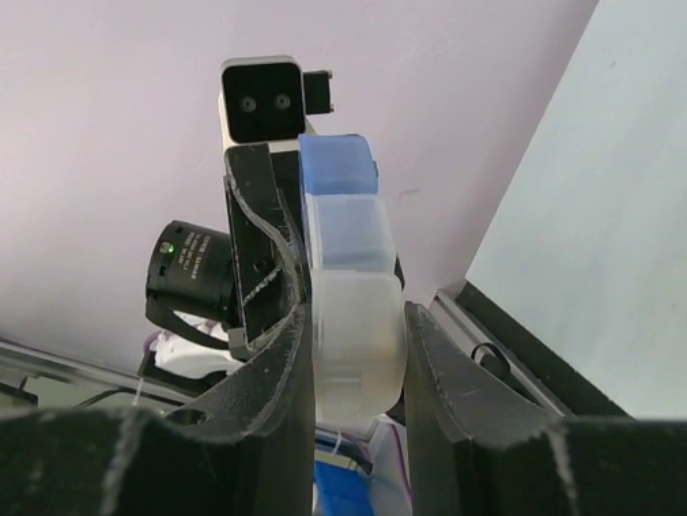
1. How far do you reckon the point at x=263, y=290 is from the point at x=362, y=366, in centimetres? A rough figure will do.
11 cm
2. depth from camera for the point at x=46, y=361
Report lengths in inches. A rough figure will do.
29 in
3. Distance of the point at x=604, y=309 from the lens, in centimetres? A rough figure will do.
49 cm
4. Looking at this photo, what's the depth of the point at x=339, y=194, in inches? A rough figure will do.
6 in
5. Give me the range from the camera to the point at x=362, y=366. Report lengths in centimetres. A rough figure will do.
13 cm
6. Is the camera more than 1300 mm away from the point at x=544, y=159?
nope
